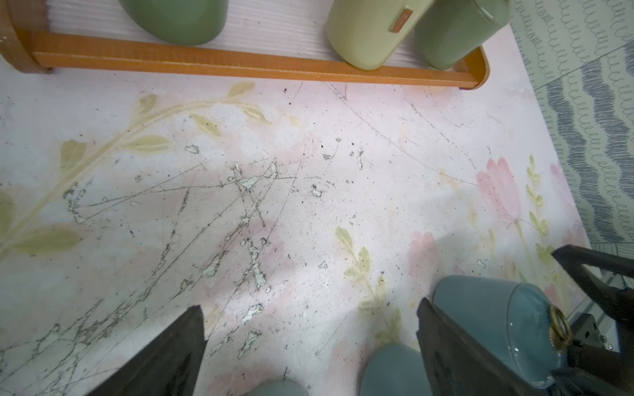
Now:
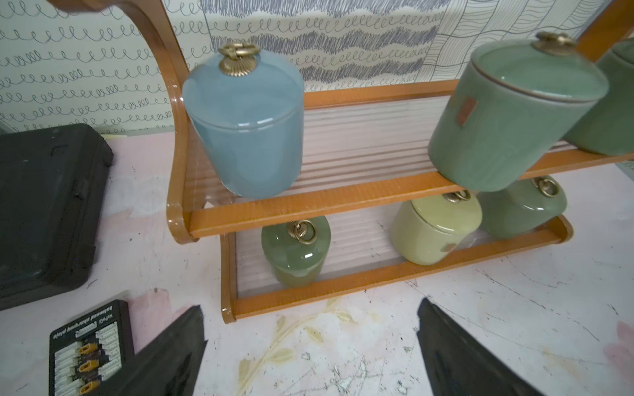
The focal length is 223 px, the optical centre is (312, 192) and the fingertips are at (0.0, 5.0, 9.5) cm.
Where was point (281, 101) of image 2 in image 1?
out of view
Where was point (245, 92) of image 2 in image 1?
out of view
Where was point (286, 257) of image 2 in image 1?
out of view
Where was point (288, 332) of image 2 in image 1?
[161, 116]
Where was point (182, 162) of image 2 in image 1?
out of view
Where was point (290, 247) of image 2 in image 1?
out of view
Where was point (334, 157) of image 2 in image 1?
out of view
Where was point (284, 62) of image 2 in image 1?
out of view
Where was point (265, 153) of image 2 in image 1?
out of view
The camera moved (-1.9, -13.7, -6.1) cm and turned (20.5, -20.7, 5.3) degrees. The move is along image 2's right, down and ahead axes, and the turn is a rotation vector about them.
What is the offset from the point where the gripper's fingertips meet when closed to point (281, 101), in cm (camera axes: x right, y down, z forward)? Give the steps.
Match in image 1: out of view, so can't triangulate
Estimated depth ~ 13.1 cm
Right of the camera ~ -1.8 cm
Down from the camera ~ -5.0 cm
Offset = (right, down, depth) - fingertips = (-1.8, -5.0, 13.1) - (0.0, 5.0, 9.5) = (-1.8, -10.0, 3.6) cm
Between the fingers? no
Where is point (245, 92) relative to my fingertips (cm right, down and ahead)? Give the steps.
Match in image 1: out of view, so can't triangulate
Estimated depth ~ 12.5 cm
Right of the camera ~ -3.7 cm
Down from the camera ~ -5.3 cm
Offset = (right, down, depth) - fingertips = (-3.7, -5.3, 12.5) - (0.0, 5.0, 9.5) = (-3.7, -10.3, 3.0) cm
Between the fingers? no
